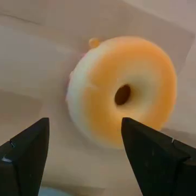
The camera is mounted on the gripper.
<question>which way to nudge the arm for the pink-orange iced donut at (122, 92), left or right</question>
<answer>From what I can see, right.</answer>
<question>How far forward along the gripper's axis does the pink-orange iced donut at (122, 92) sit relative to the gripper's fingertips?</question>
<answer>4.6cm.</answer>
